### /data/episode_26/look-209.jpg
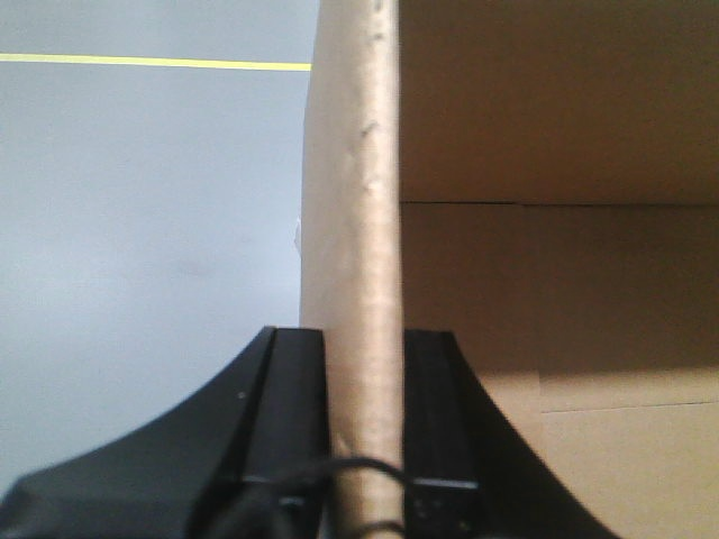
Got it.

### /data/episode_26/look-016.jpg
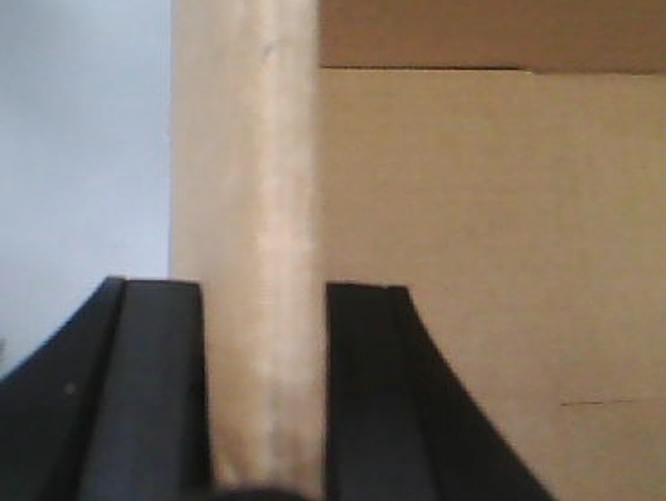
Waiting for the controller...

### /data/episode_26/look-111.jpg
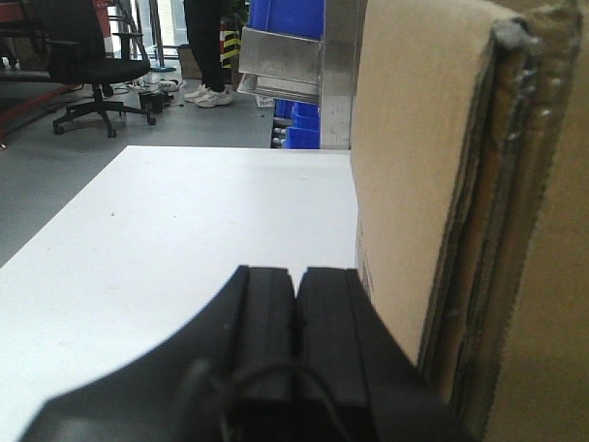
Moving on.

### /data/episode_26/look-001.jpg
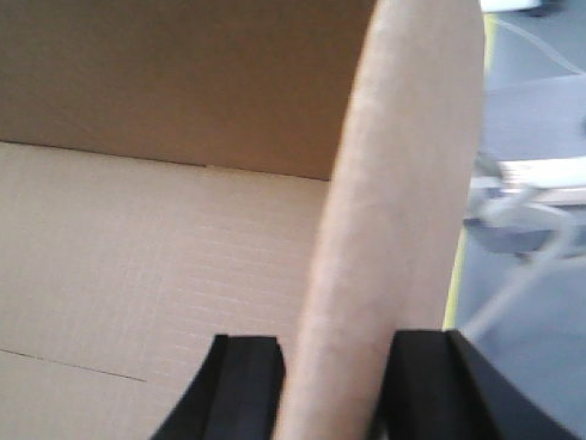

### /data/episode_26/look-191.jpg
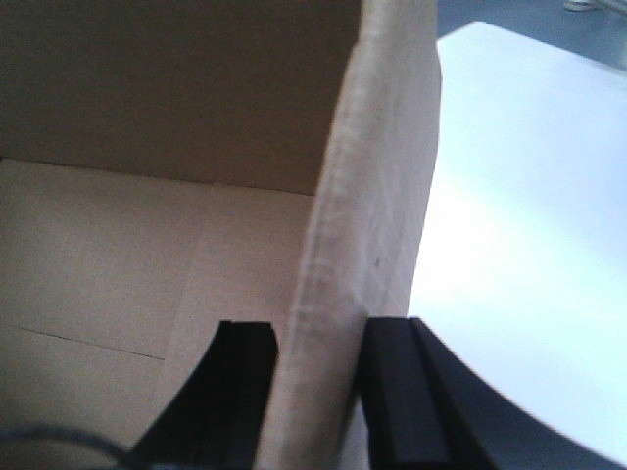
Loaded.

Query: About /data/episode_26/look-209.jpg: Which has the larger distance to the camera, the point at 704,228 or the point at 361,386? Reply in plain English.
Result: The point at 704,228 is deeper.
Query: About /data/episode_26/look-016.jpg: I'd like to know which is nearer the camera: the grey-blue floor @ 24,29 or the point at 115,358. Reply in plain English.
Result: Looks like the point at 115,358.
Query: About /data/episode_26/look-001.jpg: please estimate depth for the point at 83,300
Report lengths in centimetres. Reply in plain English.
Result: Approximately 35.3 cm.
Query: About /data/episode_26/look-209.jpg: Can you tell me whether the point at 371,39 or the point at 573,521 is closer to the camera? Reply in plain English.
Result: That would be the point at 573,521.
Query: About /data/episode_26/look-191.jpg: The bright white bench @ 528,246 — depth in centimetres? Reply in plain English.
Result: Estimated at 54.2 cm.
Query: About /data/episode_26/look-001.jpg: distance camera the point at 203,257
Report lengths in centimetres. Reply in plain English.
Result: Looks like 34.4 cm.
